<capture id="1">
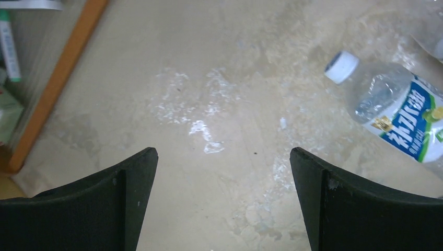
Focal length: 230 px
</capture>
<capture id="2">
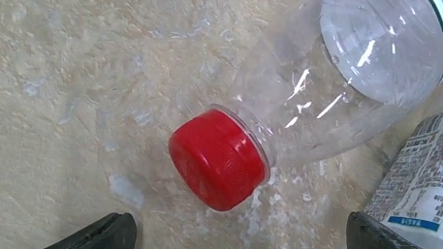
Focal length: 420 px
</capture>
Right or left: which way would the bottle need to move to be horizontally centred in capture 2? Left
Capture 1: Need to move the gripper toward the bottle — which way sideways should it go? Right
